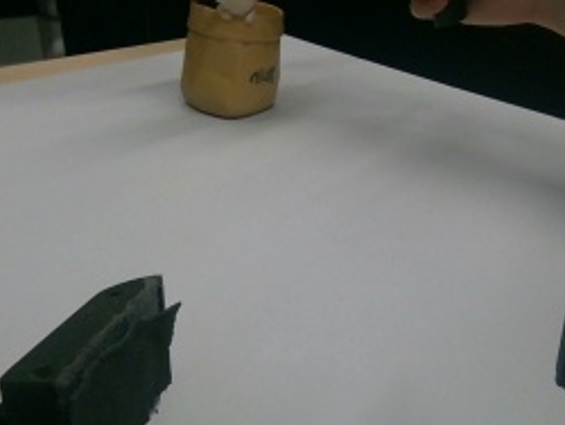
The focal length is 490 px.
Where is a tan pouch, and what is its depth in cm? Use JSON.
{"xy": [231, 46], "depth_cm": 36.8}
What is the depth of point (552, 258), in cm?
30.8
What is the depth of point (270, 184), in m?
0.33
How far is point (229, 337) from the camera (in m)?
0.21
